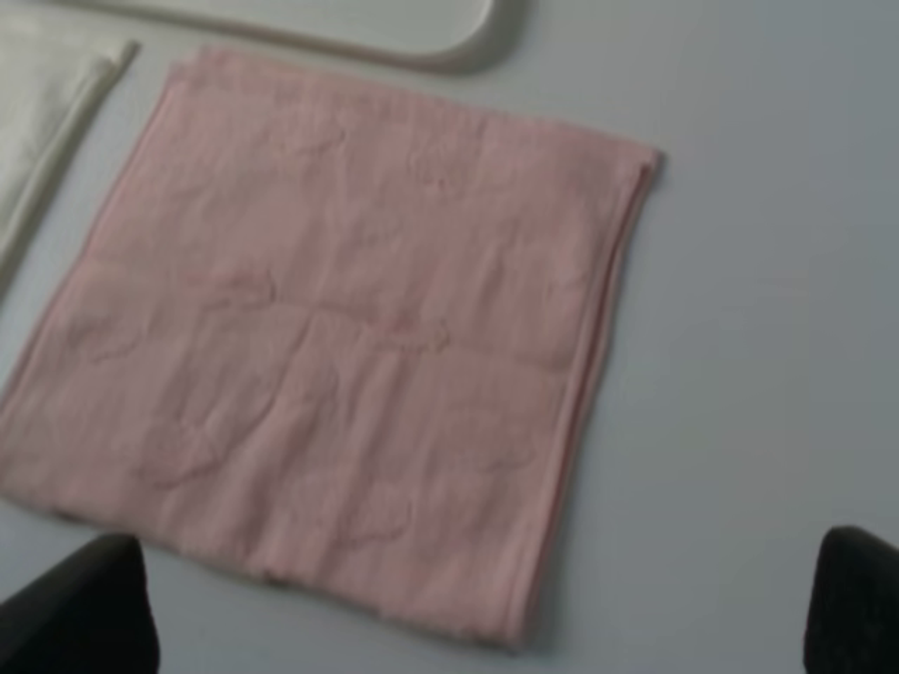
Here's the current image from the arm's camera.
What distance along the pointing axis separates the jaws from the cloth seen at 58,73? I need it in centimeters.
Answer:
37.0
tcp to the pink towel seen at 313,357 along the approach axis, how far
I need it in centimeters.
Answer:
25.0
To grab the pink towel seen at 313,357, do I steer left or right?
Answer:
left
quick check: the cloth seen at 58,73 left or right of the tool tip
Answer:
left
